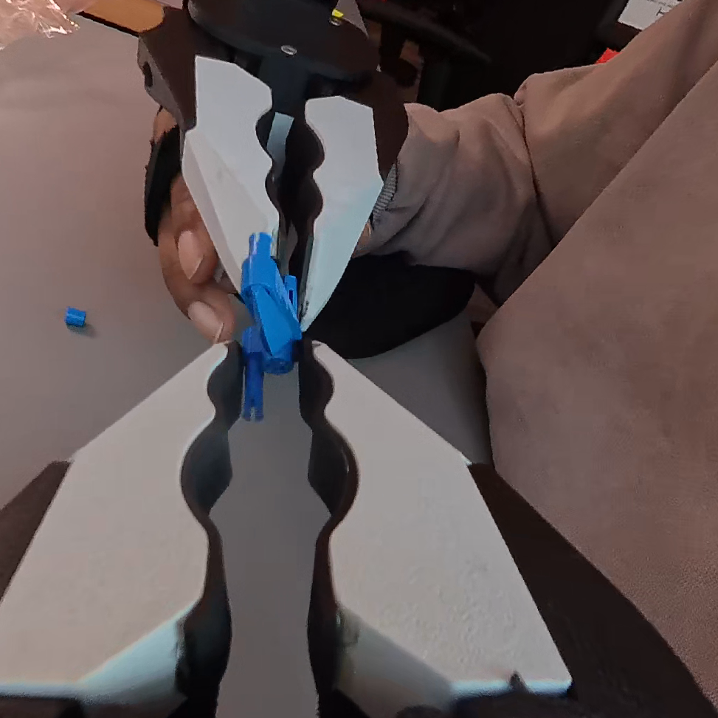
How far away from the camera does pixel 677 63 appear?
34.9 centimetres

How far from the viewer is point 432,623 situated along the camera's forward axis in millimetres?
70

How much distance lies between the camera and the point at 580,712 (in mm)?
63

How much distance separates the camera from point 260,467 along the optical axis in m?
0.244

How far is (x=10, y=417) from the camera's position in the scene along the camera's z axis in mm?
208

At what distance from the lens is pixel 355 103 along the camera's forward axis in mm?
217
